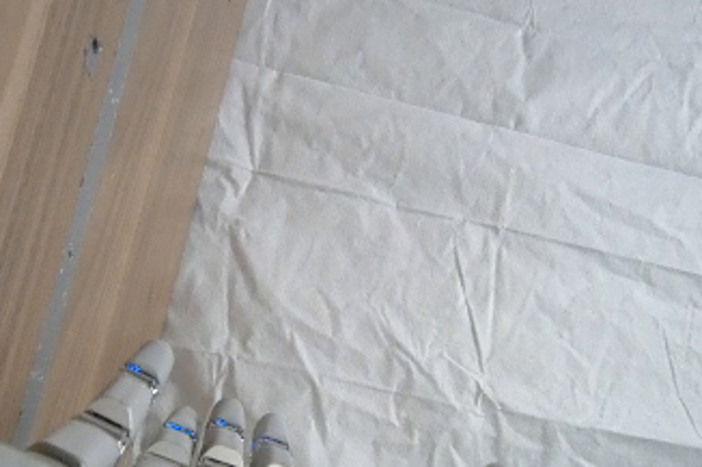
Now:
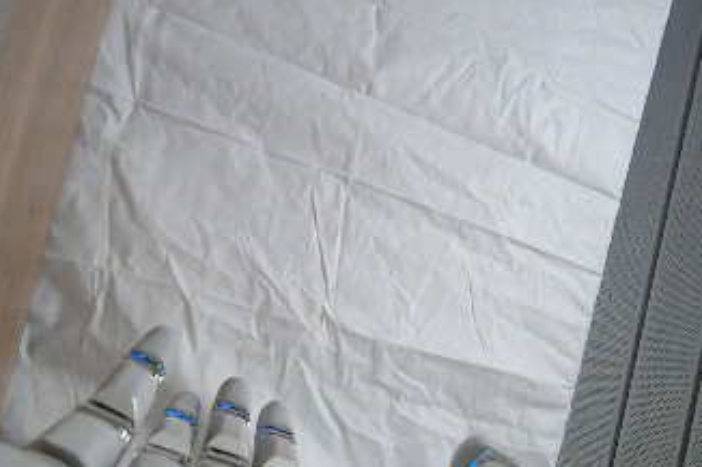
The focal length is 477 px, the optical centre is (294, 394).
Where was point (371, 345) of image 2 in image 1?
[541, 426]
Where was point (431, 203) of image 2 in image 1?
[606, 246]
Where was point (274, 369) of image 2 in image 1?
[419, 461]
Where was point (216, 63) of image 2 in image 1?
[341, 118]
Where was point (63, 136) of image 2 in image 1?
[181, 214]
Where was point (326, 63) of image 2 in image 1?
[466, 101]
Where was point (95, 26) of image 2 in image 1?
[215, 96]
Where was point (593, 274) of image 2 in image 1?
out of view
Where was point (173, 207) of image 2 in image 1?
[296, 279]
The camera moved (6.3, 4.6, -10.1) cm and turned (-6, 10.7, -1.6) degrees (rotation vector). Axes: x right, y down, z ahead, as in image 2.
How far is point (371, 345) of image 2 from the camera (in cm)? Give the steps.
In image 1: (541, 426)
Lens distortion: small
Corrected for the turn = (541, 426) rotated by (6, -10.7, 1.6) degrees = (436, 381)
Parallax in x = 436 − 371 = 65 px
Pixels from centre = 436 − 294 = 142 px
Depth = (focal length × move right − pixels from centre × move ahead) / parallax = (477 × 6.3 − 142 × (-10.1)) / 65 = (3005.1 − (-1434.2)) / 65 = 4439.3 / 65 = 68.3 cm
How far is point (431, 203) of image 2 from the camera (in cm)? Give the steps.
In image 1: (606, 246)
Lens distortion: small, but non-square pixels can throw off triangulation
Depth by eye ≈ 71.3 cm
